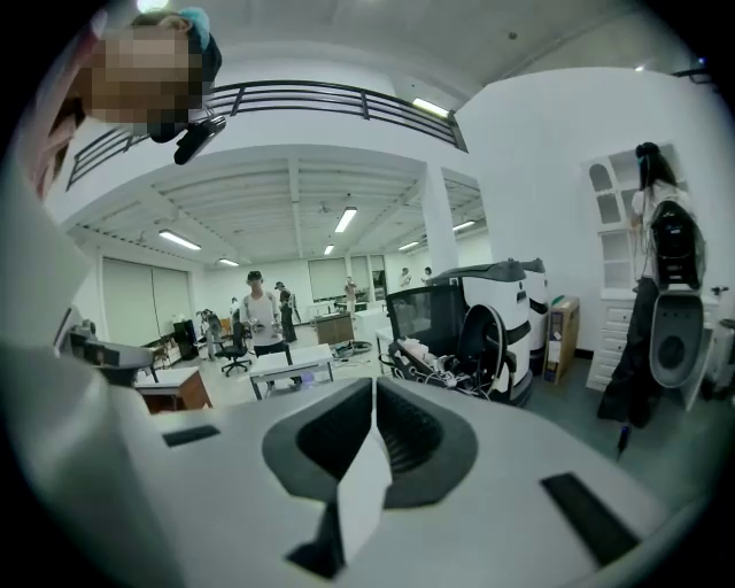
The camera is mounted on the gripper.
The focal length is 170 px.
Tell me the distance from the viewpoint to the spot at (377, 253). (Unit: m) Tell me briefly.
Answer:
Roughly 5.22 m.
Compute the depth of the spot at (338, 376) in camera coordinates. (Unit: m) Answer in a sentence.
Answer:
The depth is 2.44 m.
how far away is the spot at (267, 252) from the camera in this shot
(Unit: m) Tell me briefly.
Answer:
About 4.54 m from the camera.
Which is the more distant of the spot at (224, 224) and the spot at (245, 252)? Tell me briefly.
Answer:
the spot at (245, 252)
